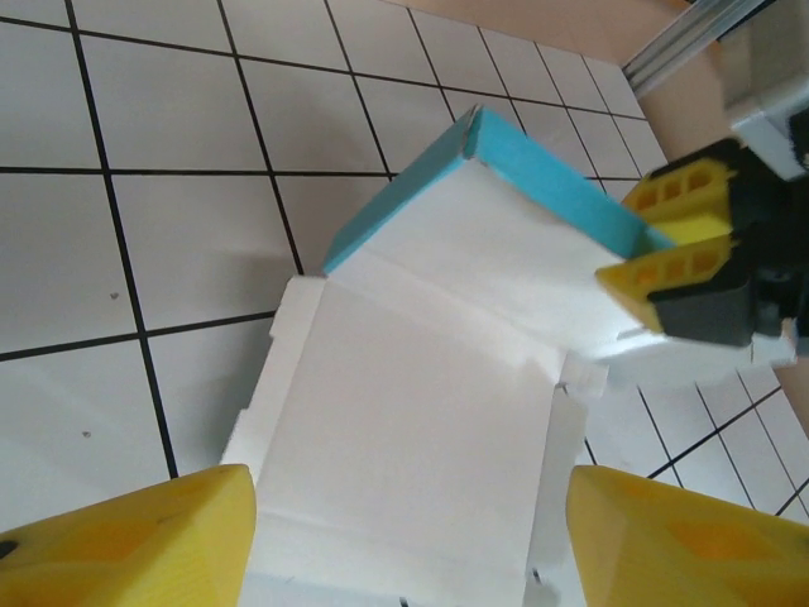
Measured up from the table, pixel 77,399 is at 0 cm.
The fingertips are 20 cm off the table.
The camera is 28 cm above the table.
